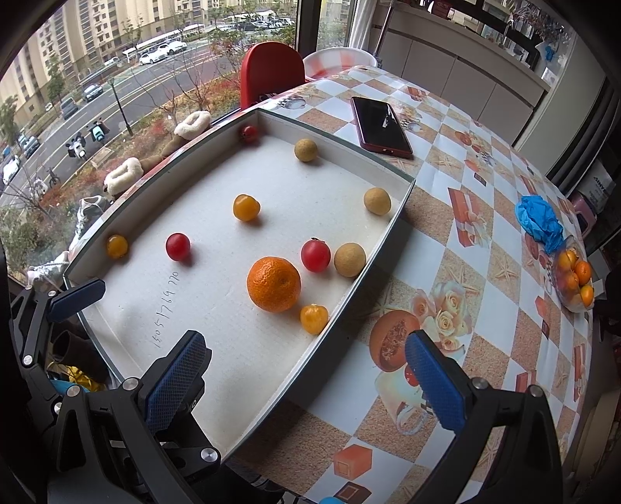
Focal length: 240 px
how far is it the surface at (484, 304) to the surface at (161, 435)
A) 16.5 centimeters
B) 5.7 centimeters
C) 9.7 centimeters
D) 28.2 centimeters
D)
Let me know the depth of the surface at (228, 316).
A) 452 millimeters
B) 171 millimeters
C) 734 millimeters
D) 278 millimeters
B)
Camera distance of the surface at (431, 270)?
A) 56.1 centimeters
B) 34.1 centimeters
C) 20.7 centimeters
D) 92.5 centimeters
C)
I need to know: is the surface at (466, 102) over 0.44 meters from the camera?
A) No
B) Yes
B)
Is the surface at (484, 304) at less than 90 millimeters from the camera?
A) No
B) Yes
A)
